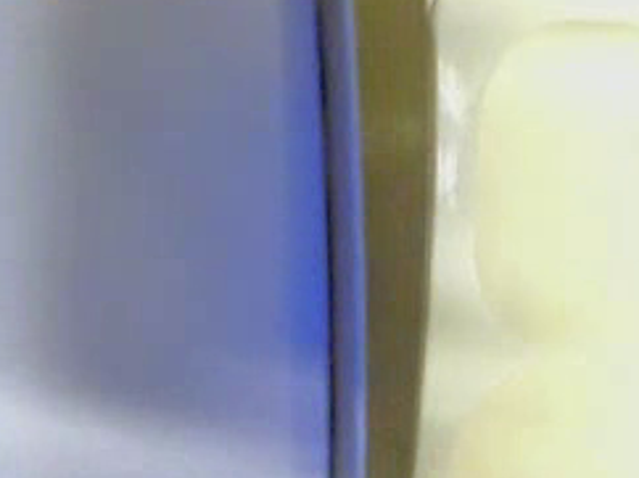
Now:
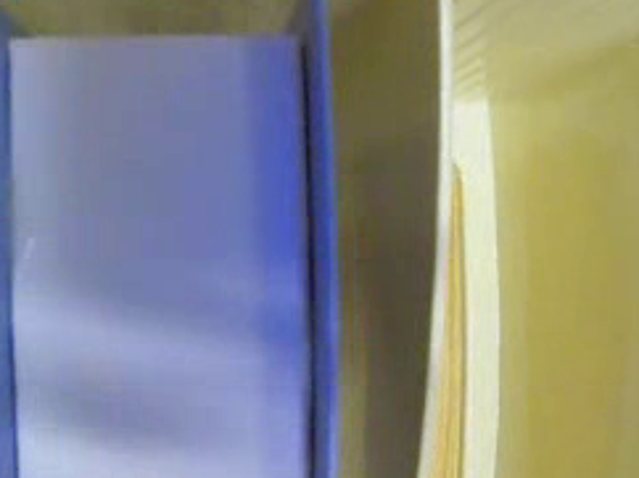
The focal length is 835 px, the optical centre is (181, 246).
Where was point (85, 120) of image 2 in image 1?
moved
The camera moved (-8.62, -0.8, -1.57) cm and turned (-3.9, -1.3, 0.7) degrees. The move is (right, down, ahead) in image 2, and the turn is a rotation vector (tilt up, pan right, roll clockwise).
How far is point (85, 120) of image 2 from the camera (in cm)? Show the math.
In image 1: it moved, so can't triangulate
Depth by eye ≈ 10.2 cm
